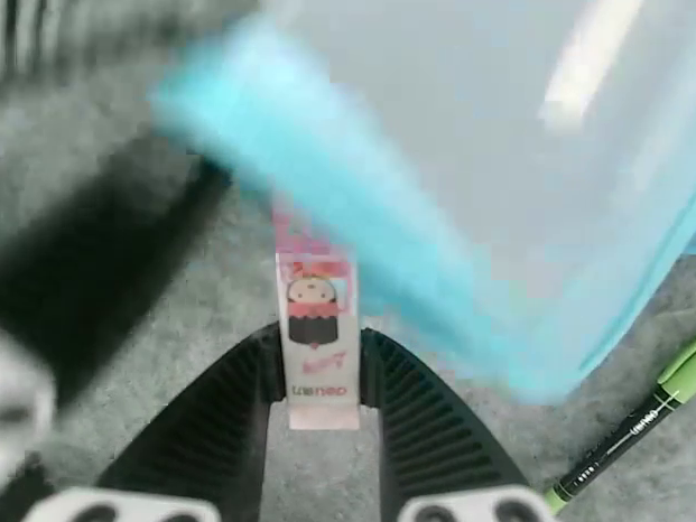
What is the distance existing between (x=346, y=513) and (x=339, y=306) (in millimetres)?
197

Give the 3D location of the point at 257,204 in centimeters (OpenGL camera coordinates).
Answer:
(-3.6, 2.2, -19.9)

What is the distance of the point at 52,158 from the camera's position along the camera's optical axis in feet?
0.639

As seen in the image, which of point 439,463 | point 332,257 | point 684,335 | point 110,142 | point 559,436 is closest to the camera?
point 439,463

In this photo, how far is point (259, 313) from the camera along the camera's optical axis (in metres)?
0.220

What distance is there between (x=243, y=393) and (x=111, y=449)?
19.0 cm

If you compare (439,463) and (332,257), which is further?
(332,257)

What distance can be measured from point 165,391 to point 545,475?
0.192 metres

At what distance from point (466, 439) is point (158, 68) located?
16.0 centimetres

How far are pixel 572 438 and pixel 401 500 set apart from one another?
0.201m

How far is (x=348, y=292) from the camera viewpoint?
0.368ft

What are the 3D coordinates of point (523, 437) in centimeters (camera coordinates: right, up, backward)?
(8.6, -8.6, -24.5)

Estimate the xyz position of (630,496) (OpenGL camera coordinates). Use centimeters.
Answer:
(14.7, -12.3, -26.0)

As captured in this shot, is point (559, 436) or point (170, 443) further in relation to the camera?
point (559, 436)

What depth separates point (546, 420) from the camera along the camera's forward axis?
0.242 meters

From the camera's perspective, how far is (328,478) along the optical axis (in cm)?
26.0

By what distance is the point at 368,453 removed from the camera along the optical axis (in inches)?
9.90

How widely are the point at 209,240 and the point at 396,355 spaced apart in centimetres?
11.5

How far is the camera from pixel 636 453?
24.8 centimetres

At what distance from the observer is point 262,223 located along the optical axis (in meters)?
0.203

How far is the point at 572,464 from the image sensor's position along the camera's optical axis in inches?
9.93

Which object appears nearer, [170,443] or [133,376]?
[170,443]

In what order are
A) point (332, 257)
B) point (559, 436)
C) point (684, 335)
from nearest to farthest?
point (332, 257), point (684, 335), point (559, 436)
